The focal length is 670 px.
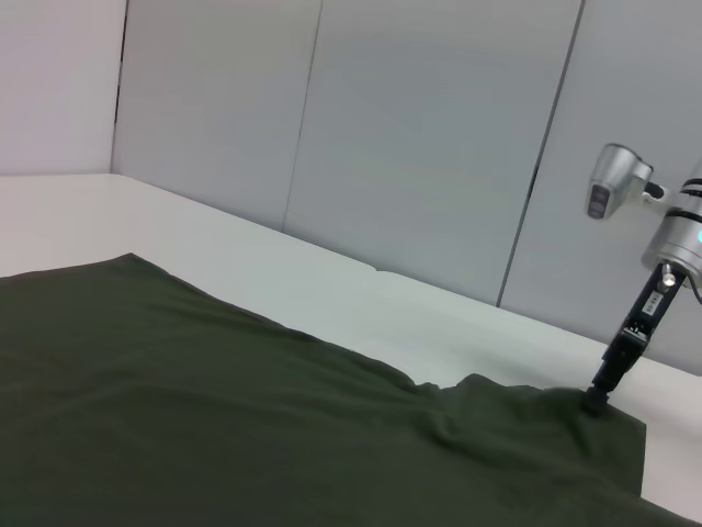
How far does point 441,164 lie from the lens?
100.0 centimetres

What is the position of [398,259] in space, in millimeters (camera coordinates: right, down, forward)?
(87, -14, 1057)

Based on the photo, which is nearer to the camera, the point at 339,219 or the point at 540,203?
the point at 540,203

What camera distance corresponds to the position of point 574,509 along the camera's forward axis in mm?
502

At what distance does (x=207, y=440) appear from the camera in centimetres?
49.5

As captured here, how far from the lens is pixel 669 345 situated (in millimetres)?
888

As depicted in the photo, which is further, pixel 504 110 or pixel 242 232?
pixel 242 232

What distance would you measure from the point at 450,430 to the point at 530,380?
0.20 metres

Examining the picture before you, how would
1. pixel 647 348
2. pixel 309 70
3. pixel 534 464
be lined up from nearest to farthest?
pixel 534 464 < pixel 647 348 < pixel 309 70

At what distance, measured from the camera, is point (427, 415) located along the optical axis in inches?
23.41

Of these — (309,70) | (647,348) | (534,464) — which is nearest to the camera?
(534,464)

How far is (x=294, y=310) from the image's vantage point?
0.80 meters

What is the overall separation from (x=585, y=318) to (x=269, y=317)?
1.492ft

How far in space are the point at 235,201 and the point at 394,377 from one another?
628 mm

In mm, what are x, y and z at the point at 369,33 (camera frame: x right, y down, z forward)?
(39, -359, 1026)

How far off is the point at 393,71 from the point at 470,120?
144mm

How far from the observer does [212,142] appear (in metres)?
1.19

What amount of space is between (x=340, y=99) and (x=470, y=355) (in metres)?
0.49

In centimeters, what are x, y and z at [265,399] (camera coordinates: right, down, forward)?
(-6.6, 11.2, 57.2)

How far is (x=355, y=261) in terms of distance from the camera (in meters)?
1.07

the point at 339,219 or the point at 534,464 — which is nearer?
the point at 534,464

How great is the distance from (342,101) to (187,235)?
32.4 cm

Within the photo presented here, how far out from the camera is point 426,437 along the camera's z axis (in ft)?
1.85
